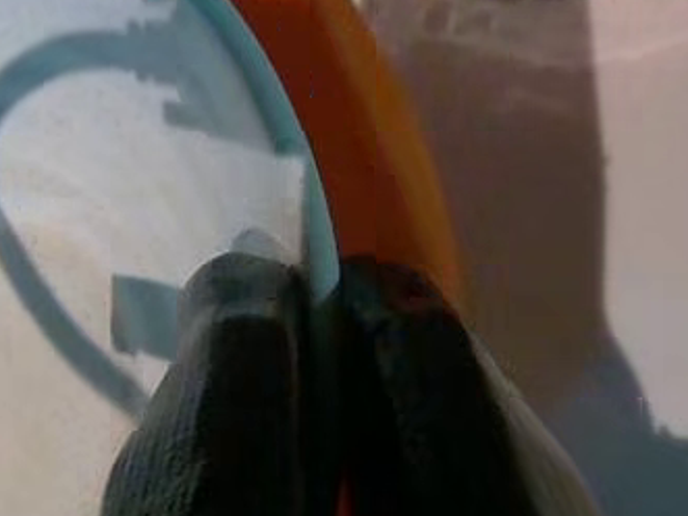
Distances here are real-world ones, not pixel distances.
dist the point at (591, 207) to the point at (624, 113): 2.2 cm.
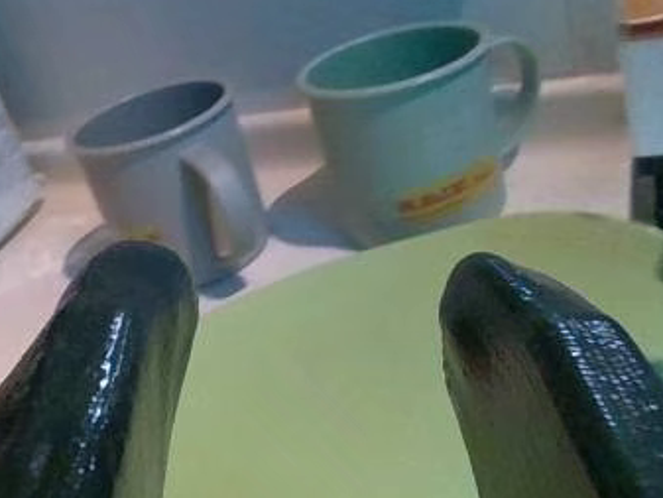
dist the point at (109, 298) to the point at (579, 160): 34.5 cm.
